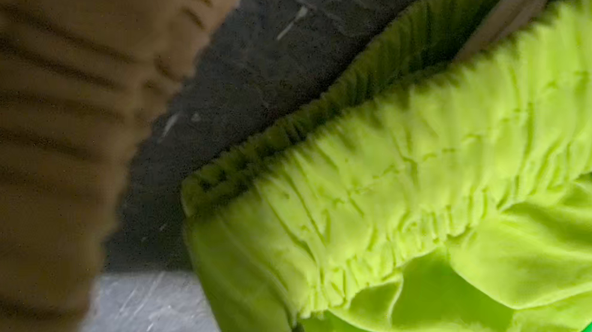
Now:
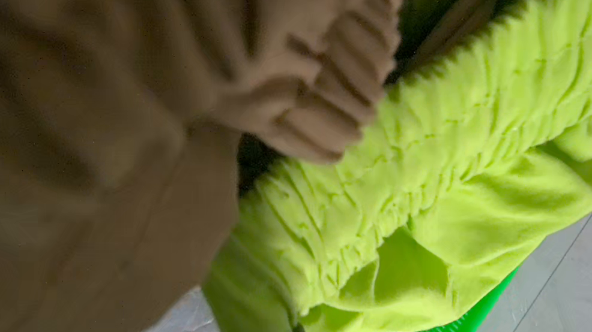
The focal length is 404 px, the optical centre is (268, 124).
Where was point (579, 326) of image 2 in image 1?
out of view
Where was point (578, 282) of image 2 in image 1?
out of view
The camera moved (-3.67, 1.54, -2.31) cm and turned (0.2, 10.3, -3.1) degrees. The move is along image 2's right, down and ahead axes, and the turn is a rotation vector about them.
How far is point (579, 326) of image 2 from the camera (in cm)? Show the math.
In image 1: out of view, so can't triangulate
Depth ≈ 73.7 cm
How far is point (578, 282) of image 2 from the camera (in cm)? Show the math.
In image 1: out of view, so can't triangulate
Depth ≈ 75.8 cm
